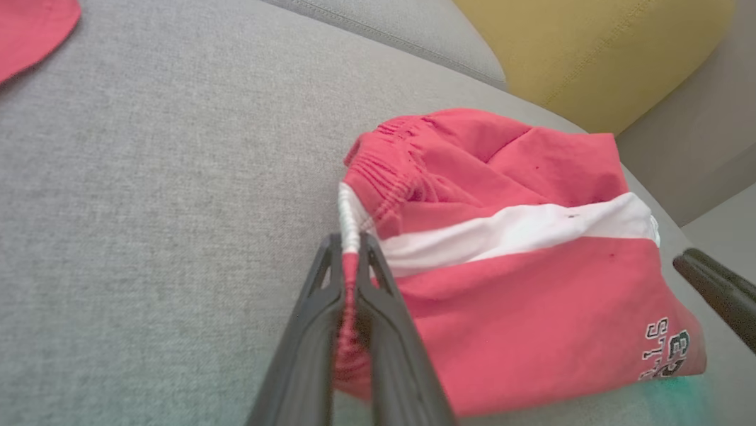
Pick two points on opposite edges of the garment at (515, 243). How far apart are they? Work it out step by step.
Real size: about 15.7 cm
Edges: (459, 109), (579, 395)
Apparent size = sqrt((579 - 459)^2 + (395 - 109)^2) = 310 px
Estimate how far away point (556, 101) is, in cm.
69.7
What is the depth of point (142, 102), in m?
0.161
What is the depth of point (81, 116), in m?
0.142
